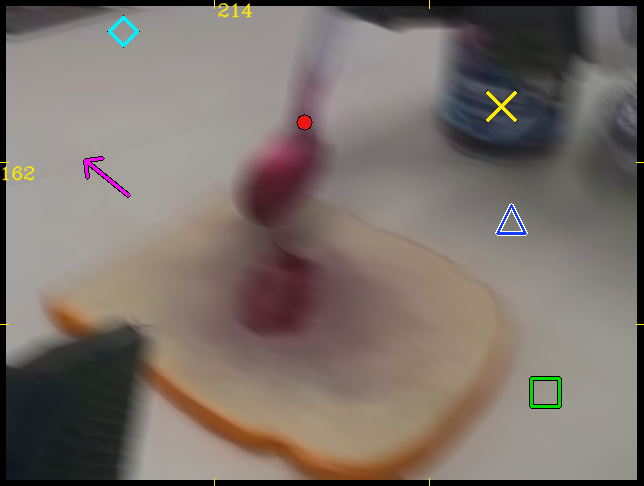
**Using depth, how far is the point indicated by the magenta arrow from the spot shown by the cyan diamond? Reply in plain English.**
15.1 centimeters or so.

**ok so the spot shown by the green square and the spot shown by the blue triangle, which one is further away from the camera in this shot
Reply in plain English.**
The spot shown by the blue triangle is the farther one.

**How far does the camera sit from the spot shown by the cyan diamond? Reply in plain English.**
46.7 centimeters, roughly.

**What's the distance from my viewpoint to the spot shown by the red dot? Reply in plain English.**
The depth is 27.7 centimeters.

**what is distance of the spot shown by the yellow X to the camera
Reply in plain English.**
That's 33.1 centimeters.

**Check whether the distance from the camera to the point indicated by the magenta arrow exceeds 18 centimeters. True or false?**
True

